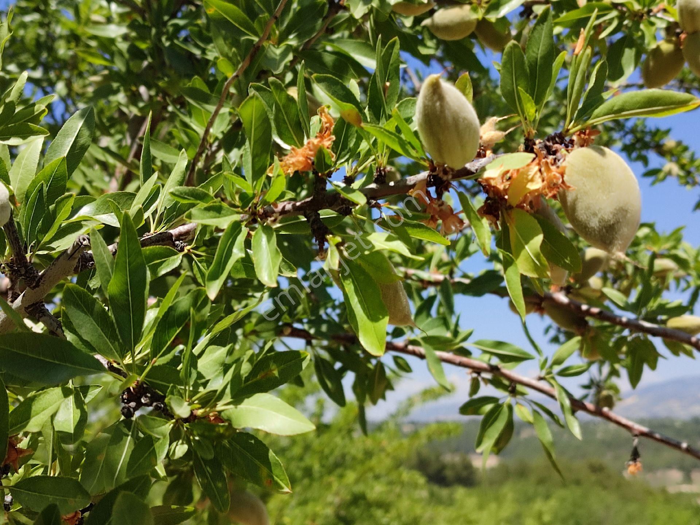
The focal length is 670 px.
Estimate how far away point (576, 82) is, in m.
0.24
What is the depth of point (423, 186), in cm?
24.1
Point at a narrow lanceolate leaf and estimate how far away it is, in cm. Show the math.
Position in the image: (128, 286)
Edges: (127, 213), (129, 350)
Apparent span = √((129 - 127)² + (350 - 213)²) = 137 px
Real span ≈ 4.5 cm
Distance from the camera = focal length × real span / apparent span = 670 × 4.5 / 137 = 22.0 cm
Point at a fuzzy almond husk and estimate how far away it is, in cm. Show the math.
Position in the image: (602, 199)
Edges: (585, 148), (619, 255)
Apparent span = √((619 - 585)² + (255 - 148)²) = 112 px
Real span ≈ 3.9 cm
Distance from the camera = focal length × real span / apparent span = 670 × 3.9 / 112 = 23.3 cm
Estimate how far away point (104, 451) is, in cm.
22.3
